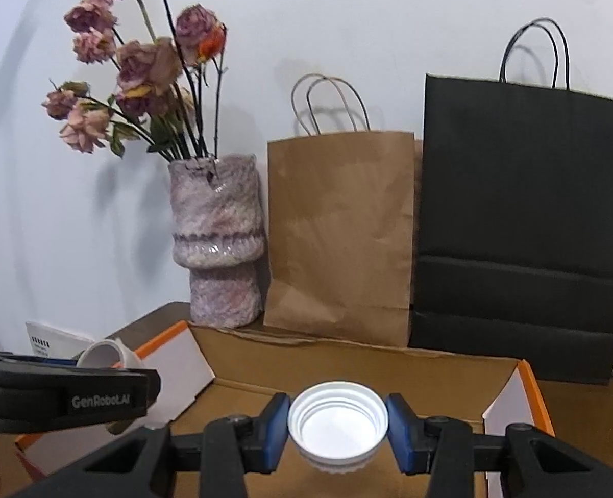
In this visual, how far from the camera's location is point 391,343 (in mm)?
450

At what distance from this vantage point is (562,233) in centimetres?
32.8

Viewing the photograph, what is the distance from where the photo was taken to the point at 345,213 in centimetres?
46.4

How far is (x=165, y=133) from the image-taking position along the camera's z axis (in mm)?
485

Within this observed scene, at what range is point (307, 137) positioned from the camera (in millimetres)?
486

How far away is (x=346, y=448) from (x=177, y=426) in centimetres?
25.7

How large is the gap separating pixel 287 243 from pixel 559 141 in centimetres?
36.2

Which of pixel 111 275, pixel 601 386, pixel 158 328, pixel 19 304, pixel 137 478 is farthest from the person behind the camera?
pixel 19 304

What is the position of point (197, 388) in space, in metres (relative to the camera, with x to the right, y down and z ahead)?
(-0.112, 0.136, 0.352)

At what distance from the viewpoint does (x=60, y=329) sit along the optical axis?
0.907 m

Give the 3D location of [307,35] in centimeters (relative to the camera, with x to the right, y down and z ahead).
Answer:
(-0.6, -31.9, 49.9)

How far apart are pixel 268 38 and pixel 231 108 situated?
0.412ft

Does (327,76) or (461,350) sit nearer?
(461,350)

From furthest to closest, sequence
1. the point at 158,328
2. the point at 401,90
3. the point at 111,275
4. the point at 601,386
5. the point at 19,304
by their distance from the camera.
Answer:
the point at 19,304, the point at 111,275, the point at 158,328, the point at 401,90, the point at 601,386

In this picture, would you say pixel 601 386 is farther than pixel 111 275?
No

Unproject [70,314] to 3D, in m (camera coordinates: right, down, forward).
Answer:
(-0.640, 0.147, 0.868)

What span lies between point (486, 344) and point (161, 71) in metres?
0.480

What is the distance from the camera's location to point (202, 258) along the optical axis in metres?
0.483

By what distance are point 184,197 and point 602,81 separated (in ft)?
1.899

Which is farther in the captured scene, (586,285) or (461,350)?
(461,350)

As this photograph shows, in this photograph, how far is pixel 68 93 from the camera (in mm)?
494

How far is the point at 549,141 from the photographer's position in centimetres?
32.0

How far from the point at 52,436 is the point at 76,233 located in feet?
2.331
